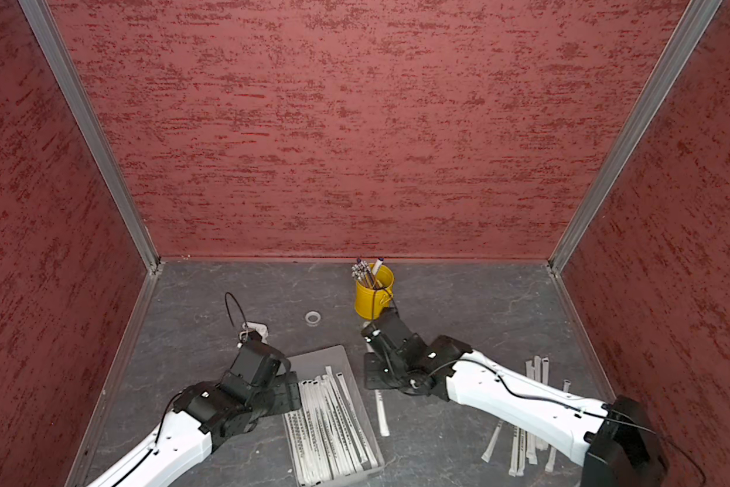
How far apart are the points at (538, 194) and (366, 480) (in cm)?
82.3
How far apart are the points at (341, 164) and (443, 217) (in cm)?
32.4
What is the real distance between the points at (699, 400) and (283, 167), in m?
0.980
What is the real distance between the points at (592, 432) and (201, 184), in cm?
97.2
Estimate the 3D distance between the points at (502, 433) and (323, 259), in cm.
66.8
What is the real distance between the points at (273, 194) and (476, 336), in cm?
63.1
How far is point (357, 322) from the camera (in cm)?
109.8
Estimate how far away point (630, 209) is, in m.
0.976
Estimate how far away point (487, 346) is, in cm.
107.6
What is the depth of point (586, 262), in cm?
114.9
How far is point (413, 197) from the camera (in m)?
1.098
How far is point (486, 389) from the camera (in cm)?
53.6
